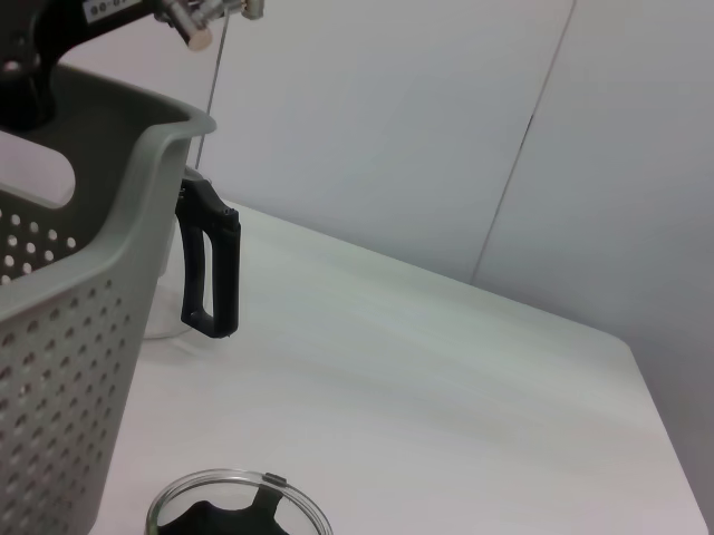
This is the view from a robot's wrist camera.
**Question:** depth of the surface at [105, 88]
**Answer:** 285 millimeters.

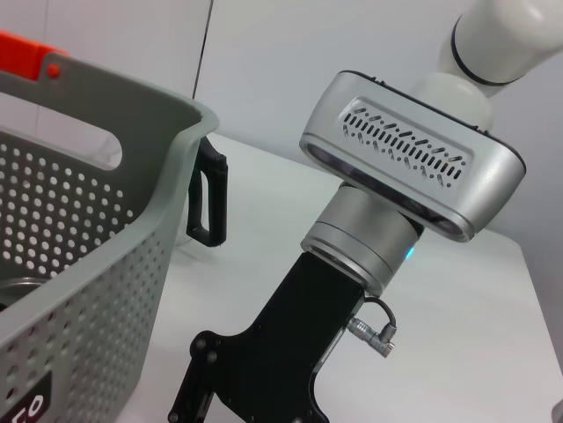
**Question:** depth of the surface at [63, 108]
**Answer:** 350 millimeters.

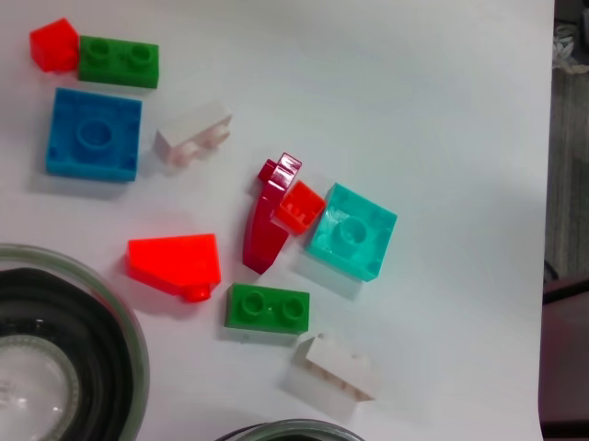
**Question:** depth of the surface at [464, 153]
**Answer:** 285 millimeters.

